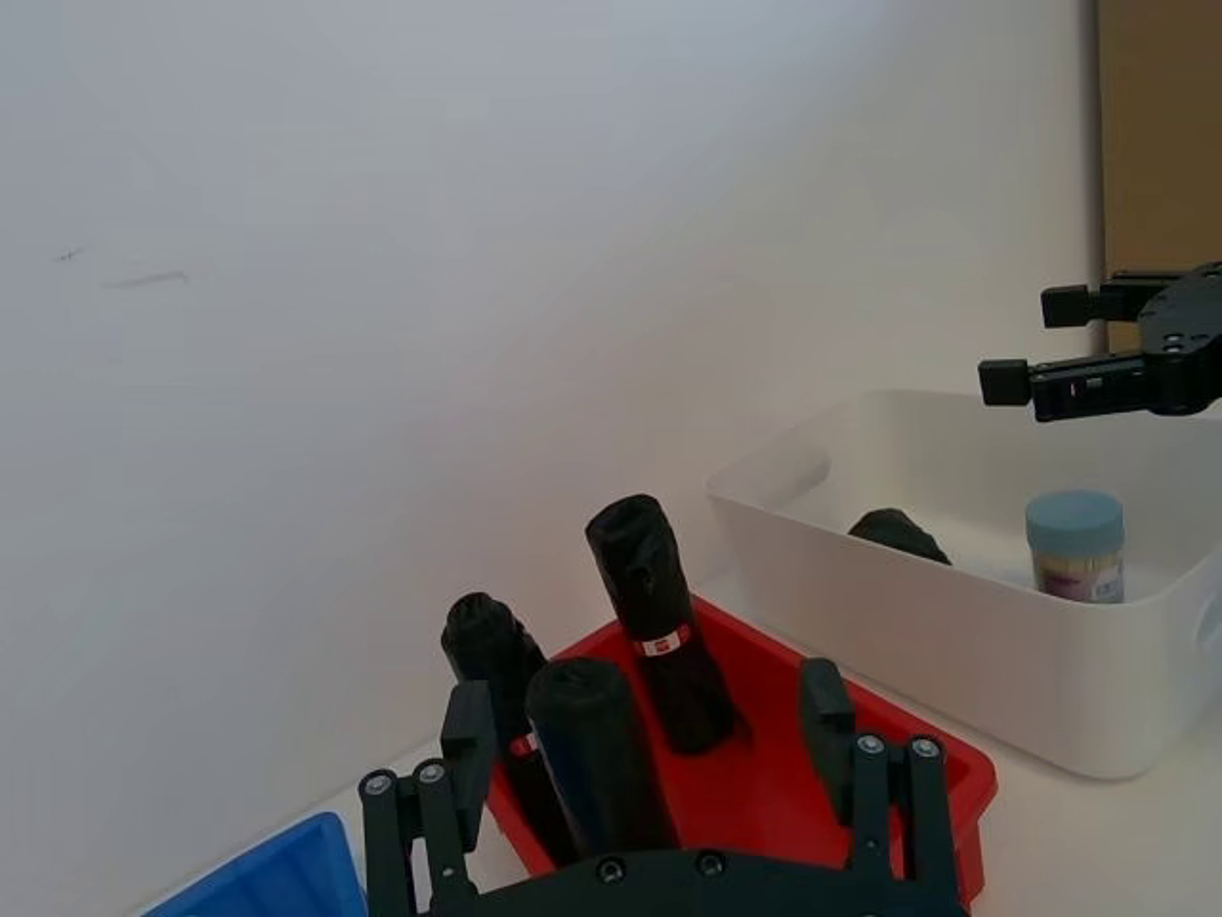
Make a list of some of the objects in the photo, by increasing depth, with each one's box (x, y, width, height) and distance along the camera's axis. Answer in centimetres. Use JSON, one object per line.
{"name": "black plastic bag roll", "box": [527, 657, 151, 201], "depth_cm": 27.1}
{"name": "white plastic bin", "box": [708, 392, 514, 386], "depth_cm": 33.3}
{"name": "black plastic bag roll", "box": [441, 592, 136, 273], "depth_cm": 35.3}
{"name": "blue plastic tray", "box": [145, 812, 222, 105], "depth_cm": 38.7}
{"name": "black plastic bag roll", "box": [586, 495, 149, 258], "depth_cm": 39.2}
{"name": "red plastic tray", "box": [489, 598, 508, 304], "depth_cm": 41.5}
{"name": "brown cardboard box", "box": [1098, 0, 124, 273], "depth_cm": 68.9}

